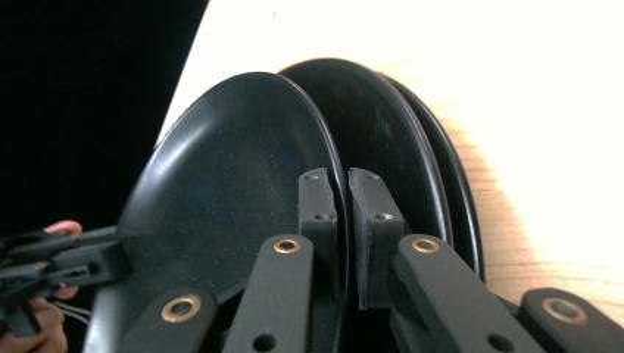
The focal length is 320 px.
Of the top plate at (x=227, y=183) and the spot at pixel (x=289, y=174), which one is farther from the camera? The top plate at (x=227, y=183).
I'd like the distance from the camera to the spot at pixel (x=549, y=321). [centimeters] 5.0 cm.
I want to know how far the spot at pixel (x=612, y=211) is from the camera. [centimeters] 8.5 cm.
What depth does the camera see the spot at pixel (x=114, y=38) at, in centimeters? 73.0 cm.
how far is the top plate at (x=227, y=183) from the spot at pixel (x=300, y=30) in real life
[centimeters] 15.2 cm.
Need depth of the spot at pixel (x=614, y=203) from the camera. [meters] 0.086 m.
